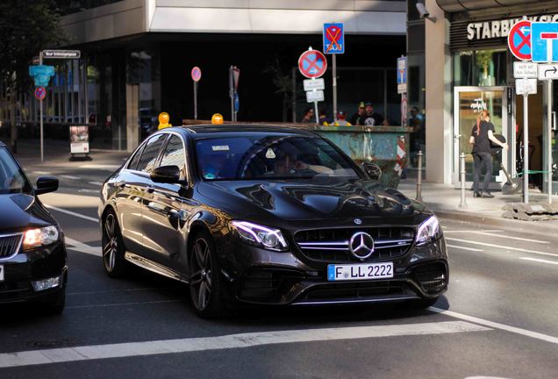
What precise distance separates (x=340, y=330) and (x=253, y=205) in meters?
1.11

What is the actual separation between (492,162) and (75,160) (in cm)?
2031

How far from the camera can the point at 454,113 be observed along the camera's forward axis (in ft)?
84.8

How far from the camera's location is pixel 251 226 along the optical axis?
785 cm

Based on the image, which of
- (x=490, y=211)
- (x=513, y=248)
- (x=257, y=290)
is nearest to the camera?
(x=257, y=290)

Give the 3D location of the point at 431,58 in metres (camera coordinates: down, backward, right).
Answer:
(-3.17, -26.53, 3.68)

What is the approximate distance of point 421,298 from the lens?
27.0ft

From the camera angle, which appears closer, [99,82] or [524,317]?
[524,317]

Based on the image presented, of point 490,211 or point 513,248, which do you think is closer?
point 513,248

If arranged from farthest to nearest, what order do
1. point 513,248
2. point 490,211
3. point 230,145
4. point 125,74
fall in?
point 125,74, point 490,211, point 513,248, point 230,145

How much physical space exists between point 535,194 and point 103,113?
31.0 metres

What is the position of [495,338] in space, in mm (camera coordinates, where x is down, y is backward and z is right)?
(1030, -7602, 1498)

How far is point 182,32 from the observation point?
40688 mm

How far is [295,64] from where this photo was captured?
45.3 meters

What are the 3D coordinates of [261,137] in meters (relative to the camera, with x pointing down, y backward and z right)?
(-0.45, -9.41, -0.15)

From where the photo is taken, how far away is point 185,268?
8727mm

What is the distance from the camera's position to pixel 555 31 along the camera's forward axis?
17.6 m

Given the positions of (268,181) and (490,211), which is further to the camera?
(490,211)

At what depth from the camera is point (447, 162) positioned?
1028 inches

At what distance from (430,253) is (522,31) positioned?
11.1 m

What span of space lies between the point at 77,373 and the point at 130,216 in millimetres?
3774

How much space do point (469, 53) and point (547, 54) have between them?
7.98m

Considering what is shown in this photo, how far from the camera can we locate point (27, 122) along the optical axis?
65.1 metres
